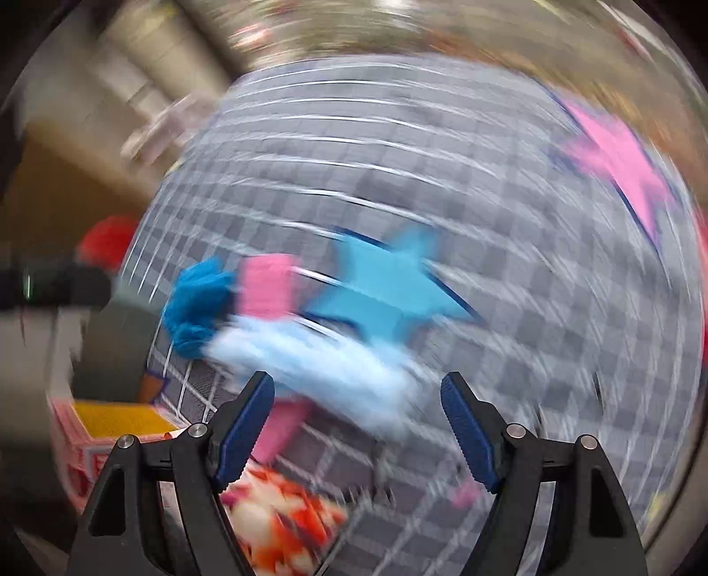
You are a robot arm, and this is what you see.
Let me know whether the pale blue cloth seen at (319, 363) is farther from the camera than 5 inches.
yes

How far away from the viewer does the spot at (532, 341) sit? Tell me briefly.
The spot at (532, 341) is at a depth of 6.8 inches.

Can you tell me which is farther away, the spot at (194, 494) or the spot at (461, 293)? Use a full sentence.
Out of the spot at (194, 494) and the spot at (461, 293), the one further from the camera is the spot at (461, 293).

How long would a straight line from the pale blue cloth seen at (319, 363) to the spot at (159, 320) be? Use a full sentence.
distance from the pale blue cloth seen at (319, 363) to the spot at (159, 320) is roughly 9.3 inches

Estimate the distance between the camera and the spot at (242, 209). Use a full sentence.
The distance from the camera to the spot at (242, 209) is 11.0 inches.

